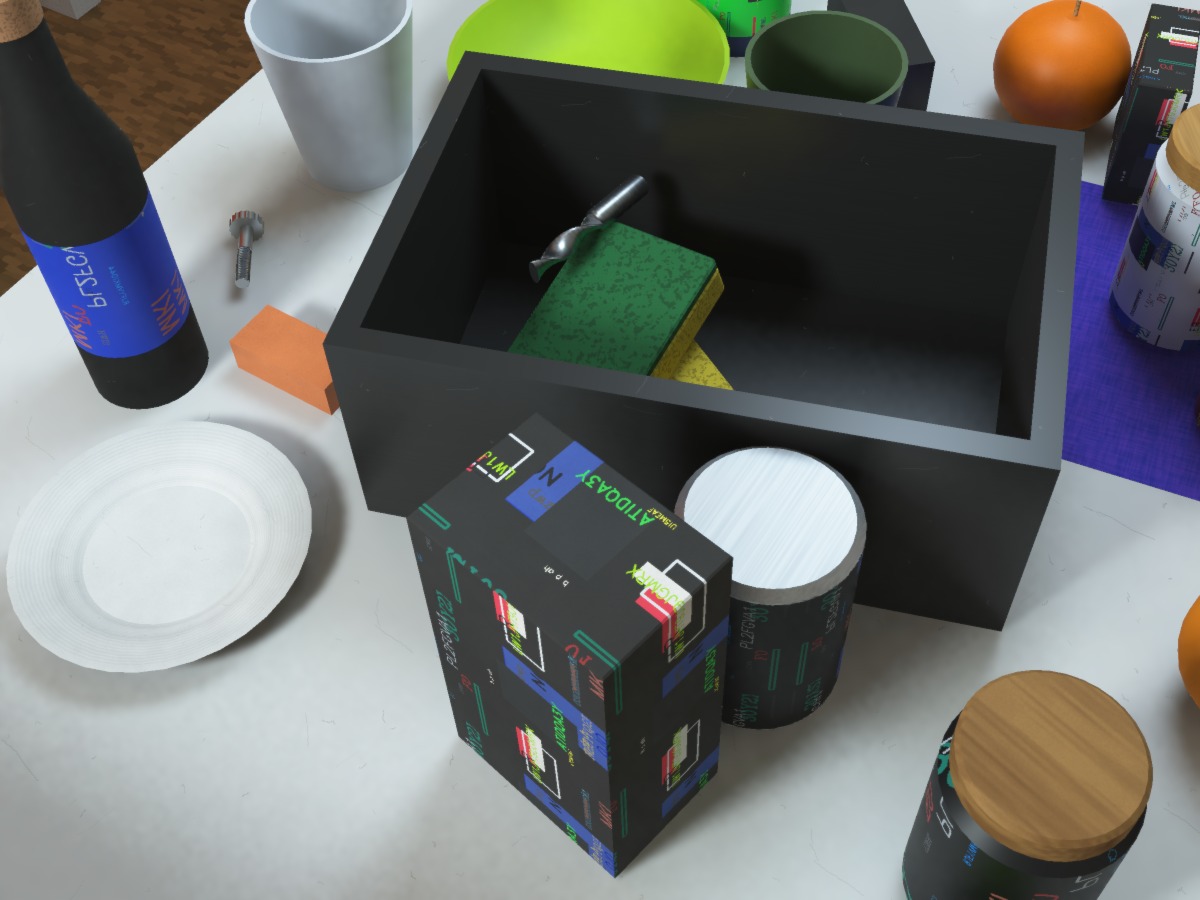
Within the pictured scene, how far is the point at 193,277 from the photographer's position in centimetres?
79.9

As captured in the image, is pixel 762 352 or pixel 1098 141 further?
pixel 1098 141

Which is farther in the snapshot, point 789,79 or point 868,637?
point 789,79

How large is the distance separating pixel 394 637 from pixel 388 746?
5.4cm

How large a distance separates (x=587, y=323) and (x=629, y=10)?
1.000 feet

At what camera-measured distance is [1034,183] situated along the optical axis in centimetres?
68.3

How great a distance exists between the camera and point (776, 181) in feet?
2.366

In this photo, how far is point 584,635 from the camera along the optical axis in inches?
18.18

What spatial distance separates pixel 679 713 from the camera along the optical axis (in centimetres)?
52.7

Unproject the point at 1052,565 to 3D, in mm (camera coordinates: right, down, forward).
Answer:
(208, 53, 667)

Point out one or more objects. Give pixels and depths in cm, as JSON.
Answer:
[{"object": "cup", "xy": [343, 94], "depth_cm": 76.9}, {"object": "jar", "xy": [1030, 794], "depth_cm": 47.3}]

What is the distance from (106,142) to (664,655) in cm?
34.8

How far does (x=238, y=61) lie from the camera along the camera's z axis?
88.89 inches

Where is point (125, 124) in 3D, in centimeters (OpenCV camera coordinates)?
(-71.2, -48.8, 217.3)

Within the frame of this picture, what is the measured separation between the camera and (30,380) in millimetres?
756

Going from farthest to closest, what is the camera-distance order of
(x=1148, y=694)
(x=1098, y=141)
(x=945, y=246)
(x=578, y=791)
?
(x=1098, y=141) > (x=945, y=246) > (x=1148, y=694) > (x=578, y=791)

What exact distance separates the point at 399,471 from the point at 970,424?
0.919 feet

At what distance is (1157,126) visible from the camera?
765mm
